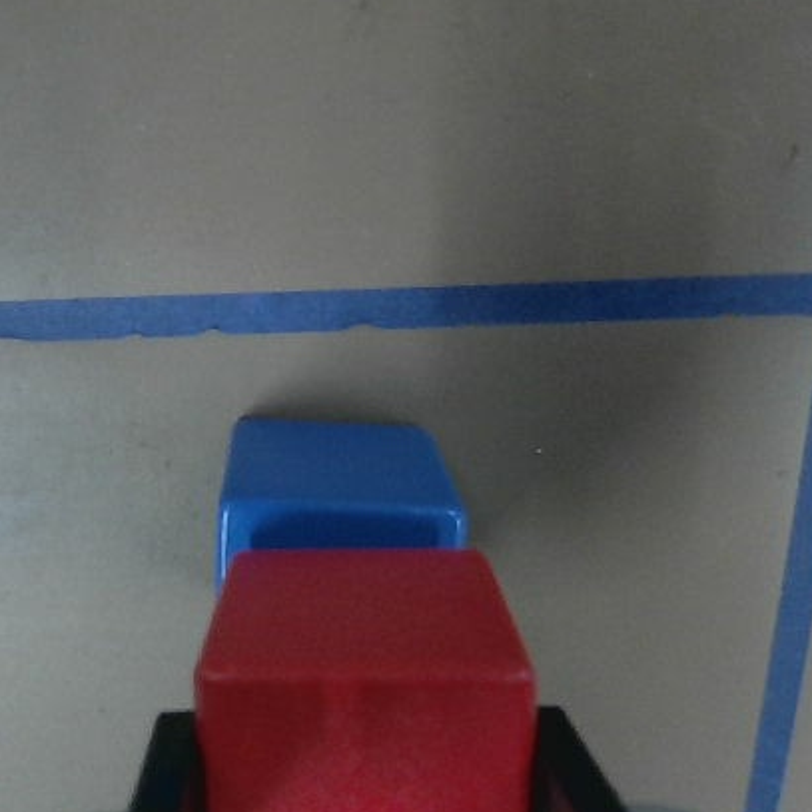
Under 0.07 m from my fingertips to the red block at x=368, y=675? Yep.
